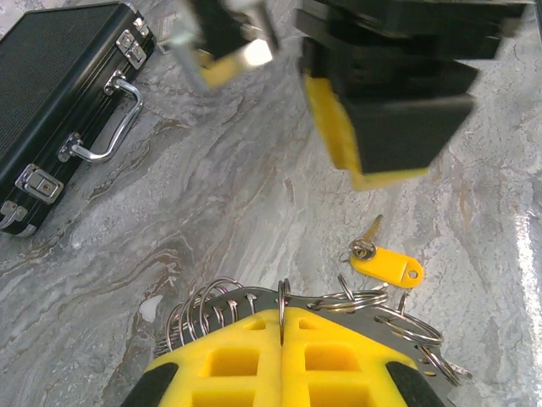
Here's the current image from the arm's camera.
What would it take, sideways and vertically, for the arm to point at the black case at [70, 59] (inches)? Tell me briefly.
Just 9.1in left and 2.3in up.

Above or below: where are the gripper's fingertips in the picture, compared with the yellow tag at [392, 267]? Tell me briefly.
The gripper's fingertips appear below the yellow tag at [392, 267] in the picture.

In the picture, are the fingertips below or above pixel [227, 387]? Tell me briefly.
In the picture, the fingertips are above pixel [227, 387].

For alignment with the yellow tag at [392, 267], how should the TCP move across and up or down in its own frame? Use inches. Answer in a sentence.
It's 3.0in right and 2.5in down in the gripper's frame.

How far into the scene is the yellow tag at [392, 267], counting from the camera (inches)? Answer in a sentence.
I'd say 8.9in.

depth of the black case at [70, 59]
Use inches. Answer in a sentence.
It's about 14.4in away.

